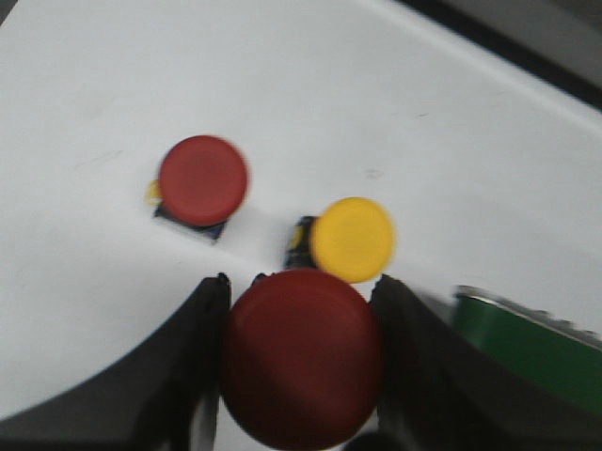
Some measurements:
### I need to know which is nearer the camera, the spot at pixel <465, 171> or the spot at pixel <220, 271>.
The spot at pixel <220, 271> is closer to the camera.

### What's the camera-distance offset of the spot at pixel <413, 217> beyond the spot at pixel <446, 335> (centimetres)?
20.7 cm farther.

### Not the pixel distance, the real one: how far is the spot at pixel <446, 335> from the spot at pixel <562, 38> (centimetres)?
Around 29.2 cm, point to point.

### How far off is the spot at pixel <562, 38> from whoever took this picture (centimetres)?
Estimated at 30.3 cm.

### From the camera, how far is the spot at pixel <77, 30> (centimetres)?
Around 26.7 cm.

### Where along the depth axis is the spot at pixel <182, 282>, counting from the camera (centimetres)?
About 25.4 cm from the camera.

### Quick check: how far is the spot at pixel <413, 217> from the spot at pixel <77, 30> (centimetres)?
Looks like 22.7 cm.

